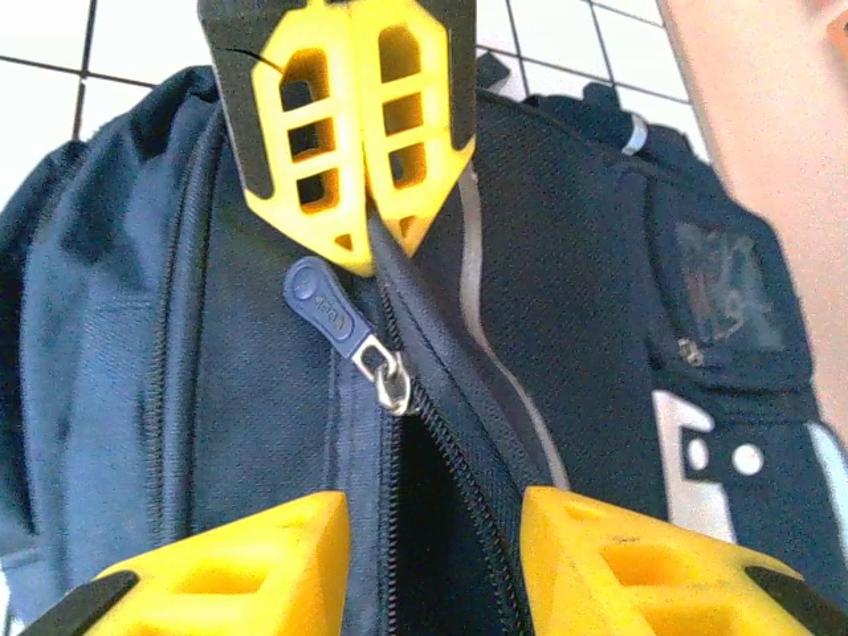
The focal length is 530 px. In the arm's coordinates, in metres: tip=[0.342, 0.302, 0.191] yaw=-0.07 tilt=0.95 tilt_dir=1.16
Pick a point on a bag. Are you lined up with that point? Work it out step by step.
Bag: pixel (175, 403)
Going straight down, the gripper lands at: (385, 523)
Offset right in the picture ≈ -0.046 m
Offset up in the picture ≈ 0.025 m
Picture right, in the arm's axes = (cos(yaw), sin(yaw)) = (cos(-0.07), sin(-0.07)) = (0.998, -0.070)
Picture up, in the arm's axes = (-sin(yaw), cos(yaw)) = (0.070, 0.998)
Move = offset right · picture right + offset up · picture up = -0.046 · (0.998, -0.070) + 0.025 · (0.070, 0.998) = (-0.044, 0.028) m
New position = tip + move = (0.342, 0.302) + (-0.044, 0.028) = (0.298, 0.330) m
Length of the move = √((-0.044)² + 0.028²) = 0.052 m
Lined up (within 0.02 m)? 0.052 ≥ 0.02, so no
